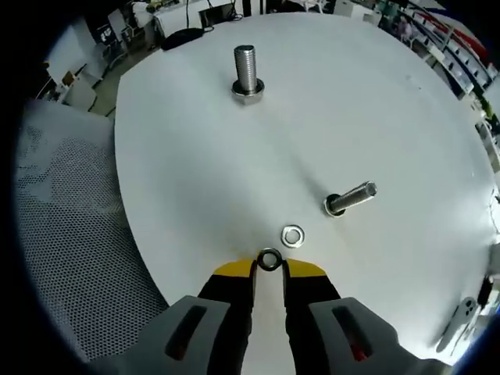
The real-world width of the bright washer seen at (293, 235) is close to 0.019 m.
Measured from the camera, the dark-looking washer seen at (269, 259) is 0.124 m away.
The camera sees the bright washer seen at (293, 235) at a depth of 0.129 m.
